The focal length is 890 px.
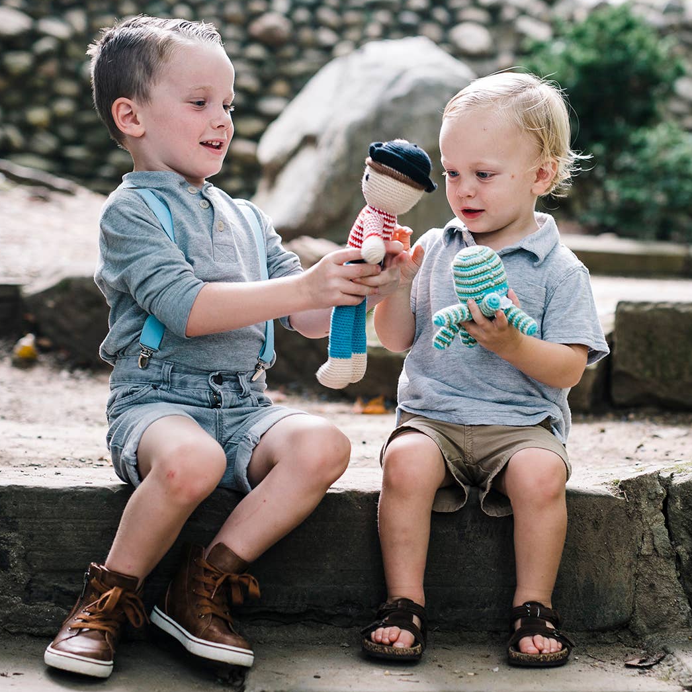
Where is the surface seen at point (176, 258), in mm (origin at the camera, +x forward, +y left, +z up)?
(1774, 337, 175)

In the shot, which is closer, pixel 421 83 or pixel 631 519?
pixel 631 519

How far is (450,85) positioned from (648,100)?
245 centimetres

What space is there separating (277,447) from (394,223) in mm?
500

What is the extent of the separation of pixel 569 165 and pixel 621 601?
38.3 inches

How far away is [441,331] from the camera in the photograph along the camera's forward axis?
173cm

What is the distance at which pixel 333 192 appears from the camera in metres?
5.24

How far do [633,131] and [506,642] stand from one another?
19.0 feet

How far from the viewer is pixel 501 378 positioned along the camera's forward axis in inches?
74.3

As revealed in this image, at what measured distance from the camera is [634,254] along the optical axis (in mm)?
5557

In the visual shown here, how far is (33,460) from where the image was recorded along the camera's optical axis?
212 cm

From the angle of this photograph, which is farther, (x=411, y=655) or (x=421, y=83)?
(x=421, y=83)

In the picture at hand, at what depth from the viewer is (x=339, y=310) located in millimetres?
1752

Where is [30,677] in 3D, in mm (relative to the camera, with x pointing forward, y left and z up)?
(1656, 588, -617)

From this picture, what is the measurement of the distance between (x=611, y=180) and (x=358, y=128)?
2.29 metres

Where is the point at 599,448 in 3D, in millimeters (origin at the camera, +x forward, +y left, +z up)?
(2524, -719, -292)

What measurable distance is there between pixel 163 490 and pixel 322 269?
1.68 feet

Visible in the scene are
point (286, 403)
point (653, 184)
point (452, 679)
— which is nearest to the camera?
point (452, 679)

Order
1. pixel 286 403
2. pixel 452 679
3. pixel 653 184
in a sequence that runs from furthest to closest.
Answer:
pixel 653 184 > pixel 286 403 > pixel 452 679

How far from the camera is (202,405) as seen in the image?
6.02 ft

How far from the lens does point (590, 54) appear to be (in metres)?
6.84

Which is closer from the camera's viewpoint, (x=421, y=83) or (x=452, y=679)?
(x=452, y=679)

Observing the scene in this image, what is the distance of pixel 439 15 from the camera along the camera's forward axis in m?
8.71
